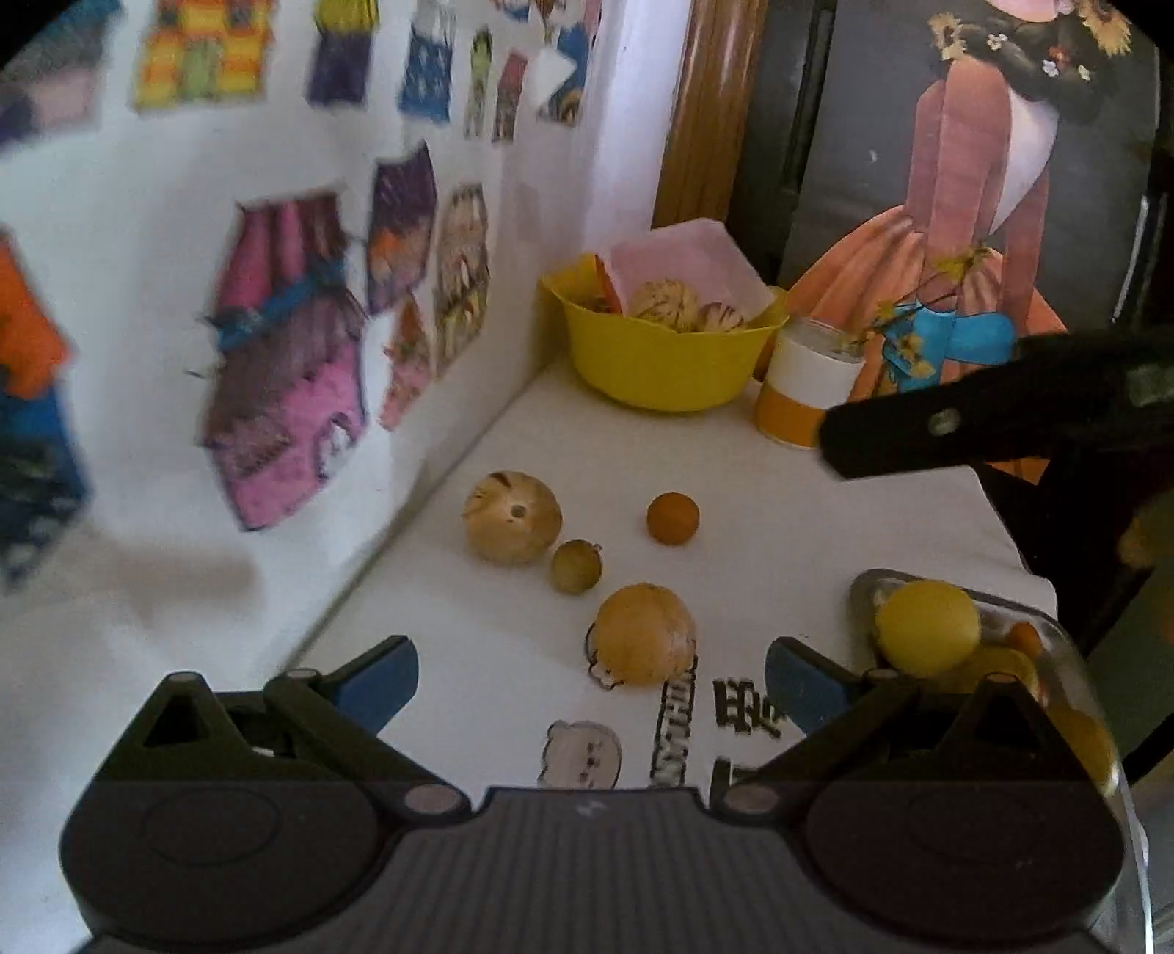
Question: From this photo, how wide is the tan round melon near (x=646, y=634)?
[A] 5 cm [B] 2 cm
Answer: [A] 5 cm

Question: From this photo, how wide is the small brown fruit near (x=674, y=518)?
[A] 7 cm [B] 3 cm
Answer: [B] 3 cm

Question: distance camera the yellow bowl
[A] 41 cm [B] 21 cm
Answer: [A] 41 cm

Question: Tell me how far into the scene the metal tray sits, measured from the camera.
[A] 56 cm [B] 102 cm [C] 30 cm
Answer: [C] 30 cm

